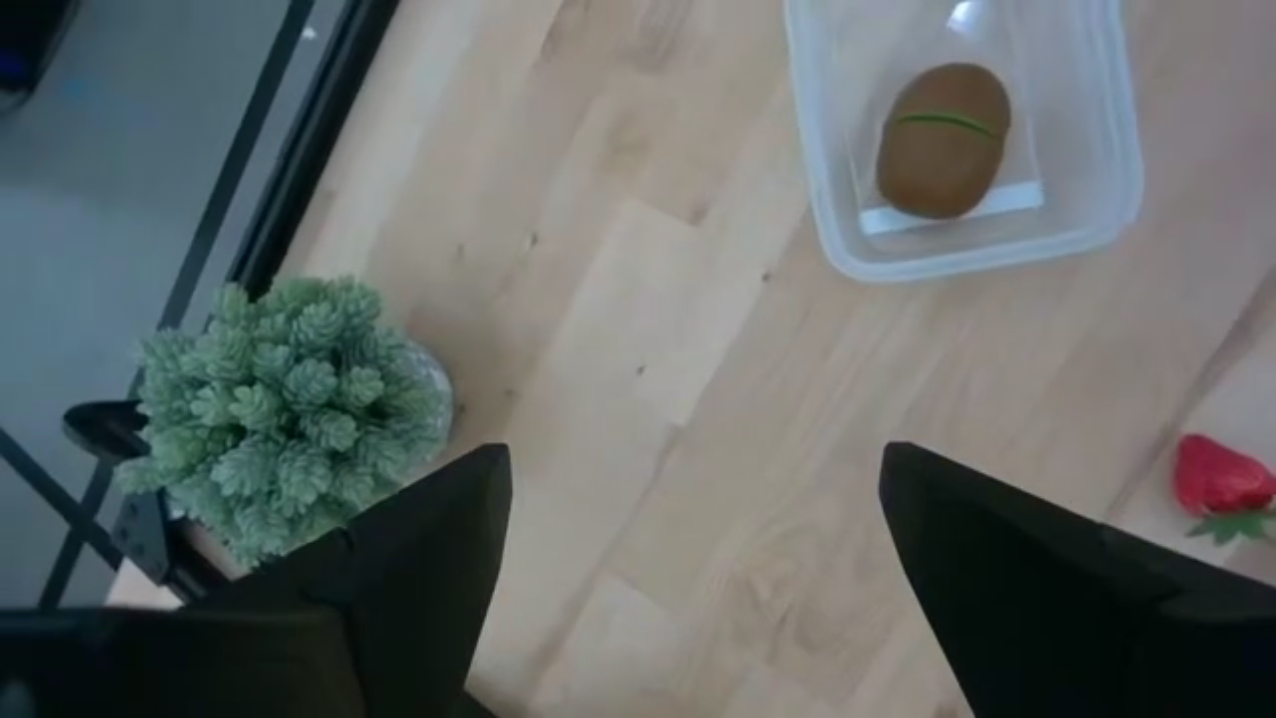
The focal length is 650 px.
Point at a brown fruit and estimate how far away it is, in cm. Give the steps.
Location: (946, 128)
Edges: (926, 215), (961, 64)
Size in the image = √((961 − 926)² + (215 − 64)²) = 155 px
Actual size ≈ 6.5 cm
Depth = focal length × actual size / size in the image = 650 × 6.5 / 155 = 27.3 cm
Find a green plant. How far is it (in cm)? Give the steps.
Location: (294, 405)
Edges: (162, 488), (397, 331)
Size in the image = √((397 − 162)² + (488 − 331)²) = 283 px
Actual size ≈ 12.8 cm
Depth = focal length × actual size / size in the image = 650 × 12.8 / 283 = 29.4 cm
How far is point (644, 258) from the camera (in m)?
0.361
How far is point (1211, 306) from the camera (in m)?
0.279
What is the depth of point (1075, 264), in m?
0.295
